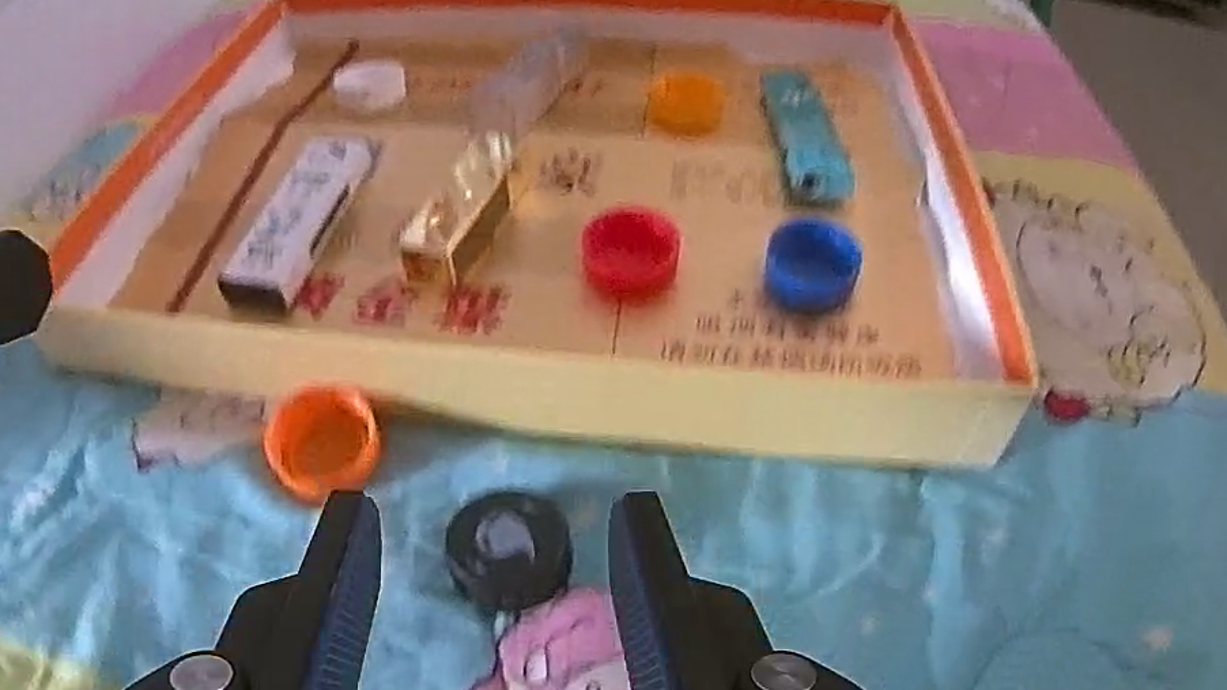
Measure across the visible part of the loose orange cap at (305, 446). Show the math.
Actual size: about 3.3 cm
Edge pixels: (264, 459), (381, 423)
Size in pixels = sqrt((381 - 264)^2 + (459 - 423)^2) = 122 px
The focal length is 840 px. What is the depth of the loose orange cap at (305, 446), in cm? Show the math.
Distance = focal length * actual size / size in pixels = 840 * 3.3 / 122 = 22.7 cm
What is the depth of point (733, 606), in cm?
9.2
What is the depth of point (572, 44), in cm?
34.2
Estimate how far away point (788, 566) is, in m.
0.186
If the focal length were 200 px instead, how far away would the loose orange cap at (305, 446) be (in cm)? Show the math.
Distance = focal length * actual size / size in pixels = 200 * 3.3 / 122 = 5.4 cm
